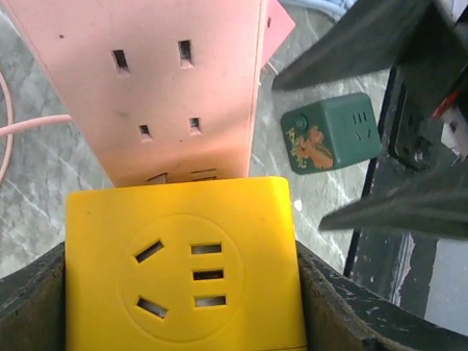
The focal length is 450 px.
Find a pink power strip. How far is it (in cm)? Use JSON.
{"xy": [156, 56], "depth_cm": 8.1}
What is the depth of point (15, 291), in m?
0.096
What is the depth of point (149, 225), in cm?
11.3
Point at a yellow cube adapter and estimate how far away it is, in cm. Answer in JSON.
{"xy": [187, 300], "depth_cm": 10.8}
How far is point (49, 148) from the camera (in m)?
0.300
